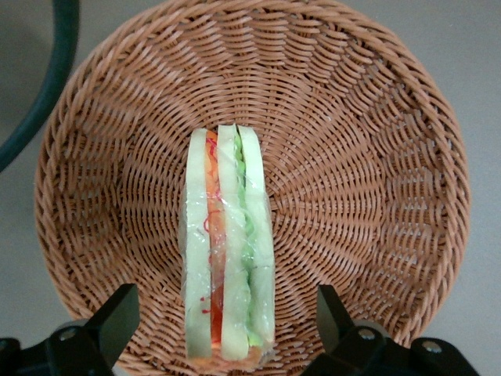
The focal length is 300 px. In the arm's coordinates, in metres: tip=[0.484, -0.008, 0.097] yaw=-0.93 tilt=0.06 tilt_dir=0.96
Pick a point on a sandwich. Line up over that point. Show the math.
Sandwich: at (227, 258)
Going straight down, the gripper lands at: (230, 289)
Error right in the image ~ 0.000 m
Error up in the image ~ 0.016 m
Image right, in the arm's axes = (cos(yaw), sin(yaw)) = (cos(-0.93), sin(-0.93)) = (0.598, -0.802)
Image up, in the arm's axes = (-sin(yaw), cos(yaw)) = (0.802, 0.598)
Move = error right * image right + error up * image up = 0.000 * (0.598, -0.802) + 0.016 * (0.802, 0.598) = (0.013, 0.010) m
New position = tip + move = (0.484, -0.008) + (0.013, 0.010) = (0.497, 0.002) m
Length of the move = sqrt(0.013**2 + 0.010**2) = 0.016 m
Already lined up (within 0.02 m)? 0.016 < 0.02, so yes
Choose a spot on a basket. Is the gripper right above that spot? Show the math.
Basket: at (376, 157)
Going straight down, the gripper lands at: (230, 289)
Error right in the image ~ 0.110 m
Error up in the image ~ 0.070 m
Image right, in the arm's axes = (cos(yaw), sin(yaw)) = (cos(-0.93), sin(-0.93)) = (0.598, -0.802)
Image up, in the arm's axes = (-sin(yaw), cos(yaw)) = (0.802, 0.598)
Move = error right * image right + error up * image up = 0.110 * (0.598, -0.802) + 0.070 * (0.802, 0.598) = (0.122, -0.046) m
New position = tip + move = (0.484, -0.008) + (0.122, -0.046) = (0.606, -0.054) m
Length of the move = sqrt(0.122**2 + (-0.046)**2) = 0.130 m
Lined up (within 0.02 m)? 0.130 >= 0.02, so no
